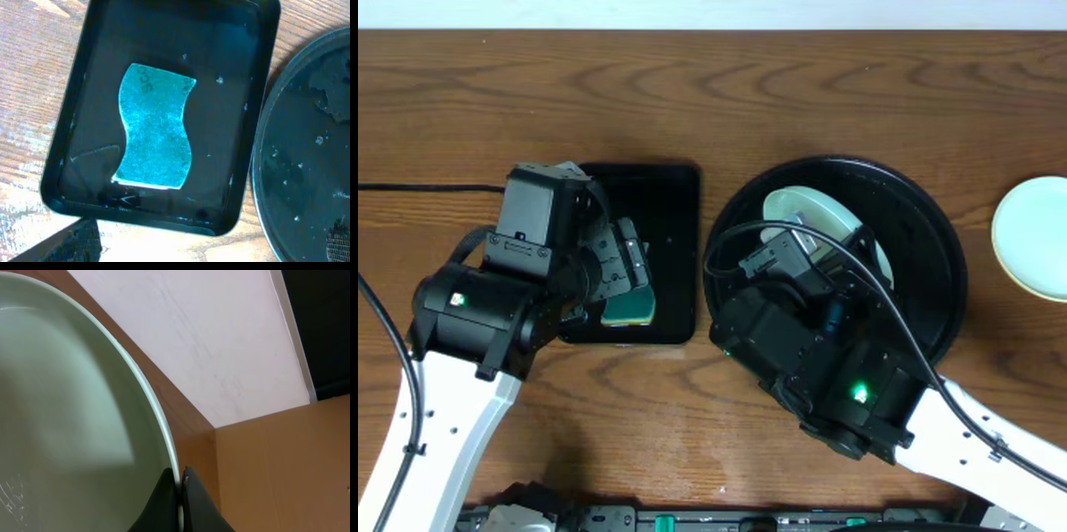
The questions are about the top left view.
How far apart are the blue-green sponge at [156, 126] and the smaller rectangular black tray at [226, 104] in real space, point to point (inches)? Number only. 3
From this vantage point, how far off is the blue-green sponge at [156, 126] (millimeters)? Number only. 307
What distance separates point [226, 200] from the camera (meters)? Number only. 0.32
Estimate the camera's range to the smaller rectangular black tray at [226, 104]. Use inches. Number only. 13
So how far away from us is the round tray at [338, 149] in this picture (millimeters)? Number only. 341
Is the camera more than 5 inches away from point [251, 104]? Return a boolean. True
